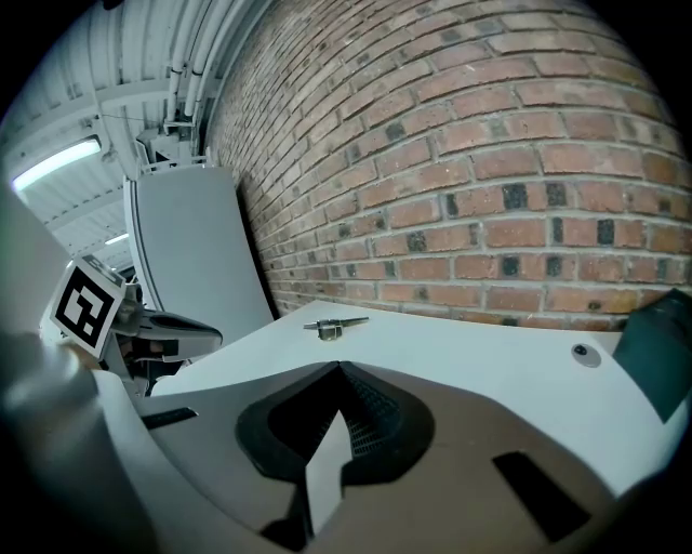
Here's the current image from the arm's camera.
Question: Please verify whether the lens is less than 1 metre from the spot at pixel (197, 236).
A) No
B) Yes
Answer: B

Question: Let me know the depth of the spot at pixel (315, 262).
A) 0.207 metres
B) 0.125 metres
C) 0.343 metres
D) 0.569 metres
Answer: D

Question: Range to the spot at pixel (481, 344)?
A) 0.332 metres
B) 0.503 metres
C) 0.219 metres
D) 0.144 metres
Answer: C

Question: Work out how far the spot at pixel (484, 226) is from the camera's viewpoint.
A) 0.224 metres
B) 0.074 metres
C) 0.042 metres
D) 0.129 metres
Answer: A

Question: Camera distance of the spot at pixel (412, 163)?
A) 0.503 metres
B) 1.807 metres
C) 0.953 metres
D) 0.265 metres
Answer: D

Question: i need the depth for the spot at pixel (370, 277)
A) 0.434 metres
B) 0.203 metres
Answer: A

Question: Let me know the depth of the spot at pixel (396, 314).
A) 0.672 metres
B) 0.397 metres
C) 0.234 metres
D) 0.138 metres
Answer: B

